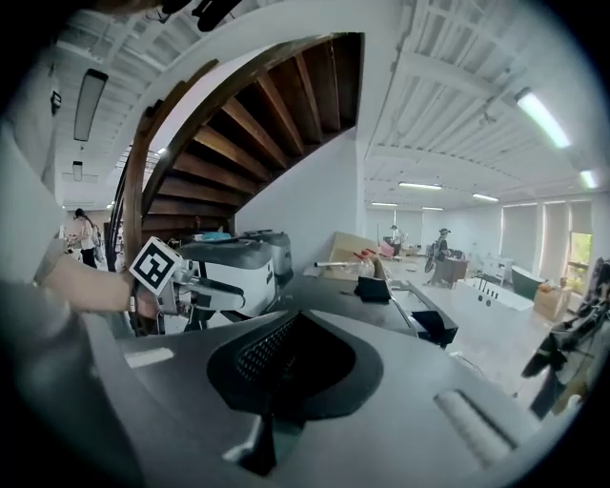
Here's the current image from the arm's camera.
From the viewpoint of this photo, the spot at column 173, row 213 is 1.15 m away.
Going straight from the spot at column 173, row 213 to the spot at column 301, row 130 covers 1.58 m.
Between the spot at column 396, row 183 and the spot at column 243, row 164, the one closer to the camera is the spot at column 243, row 164.
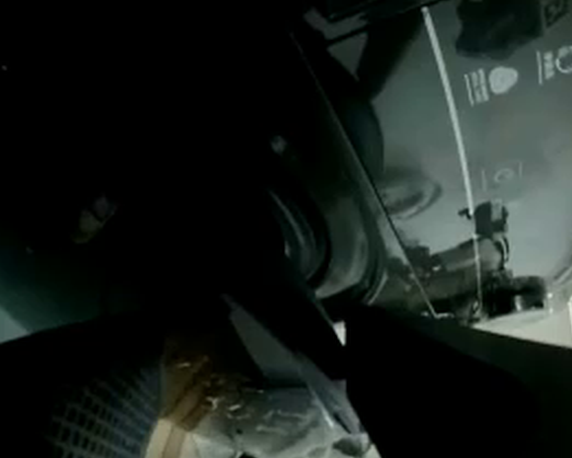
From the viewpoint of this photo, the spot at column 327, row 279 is 0.27 m away.
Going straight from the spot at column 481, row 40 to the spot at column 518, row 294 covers 0.22 m.
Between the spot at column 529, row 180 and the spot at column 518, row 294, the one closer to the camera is the spot at column 529, row 180.
